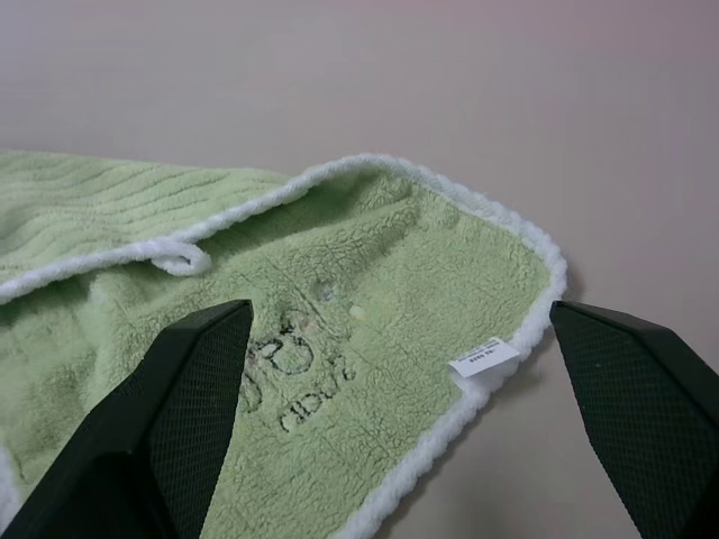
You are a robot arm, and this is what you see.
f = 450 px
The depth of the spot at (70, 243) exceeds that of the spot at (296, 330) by 1.1 inches.
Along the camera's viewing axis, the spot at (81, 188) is 10.2 inches out.
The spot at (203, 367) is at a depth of 2.9 inches.
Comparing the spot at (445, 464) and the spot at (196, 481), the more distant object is the spot at (445, 464).
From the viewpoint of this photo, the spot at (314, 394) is 6.7 inches away.
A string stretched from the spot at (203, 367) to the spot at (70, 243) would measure 7.2 inches.
